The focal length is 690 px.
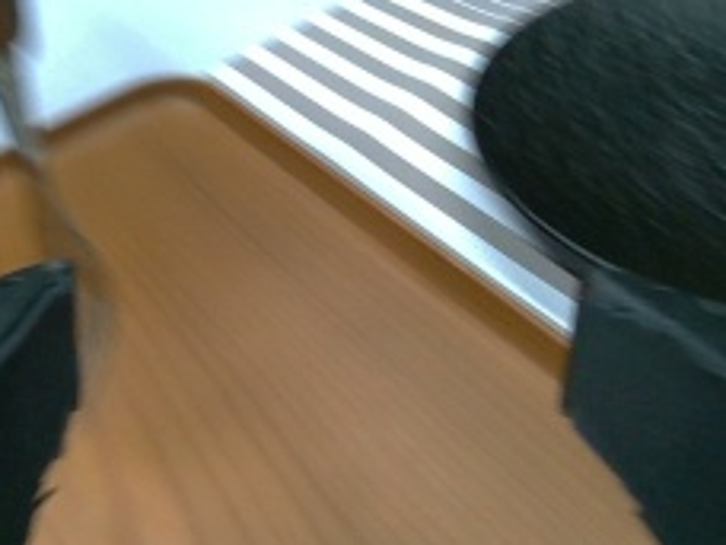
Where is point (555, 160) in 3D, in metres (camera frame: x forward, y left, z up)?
(0.275, -0.071, 0.042)

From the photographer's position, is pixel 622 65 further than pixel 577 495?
Yes

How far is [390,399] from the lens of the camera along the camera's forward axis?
0.715 feet

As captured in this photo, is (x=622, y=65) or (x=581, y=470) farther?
(x=622, y=65)

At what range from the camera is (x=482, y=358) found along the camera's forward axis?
0.745 feet

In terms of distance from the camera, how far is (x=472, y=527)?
0.630 feet

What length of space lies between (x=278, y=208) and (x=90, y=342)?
90 millimetres

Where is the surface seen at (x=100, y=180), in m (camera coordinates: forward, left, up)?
(0.294, 0.117, 0.041)

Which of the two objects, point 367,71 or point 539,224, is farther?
point 367,71

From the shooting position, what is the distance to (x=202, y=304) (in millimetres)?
246

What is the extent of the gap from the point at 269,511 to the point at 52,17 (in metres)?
0.355

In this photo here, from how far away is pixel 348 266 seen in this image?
0.835 ft

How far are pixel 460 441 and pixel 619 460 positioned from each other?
0.120 metres

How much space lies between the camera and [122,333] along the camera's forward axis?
238 millimetres

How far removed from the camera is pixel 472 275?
237 mm

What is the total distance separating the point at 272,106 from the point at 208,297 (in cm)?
12.2

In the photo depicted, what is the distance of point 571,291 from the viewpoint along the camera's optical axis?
24.9cm

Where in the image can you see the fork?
(17, 109)
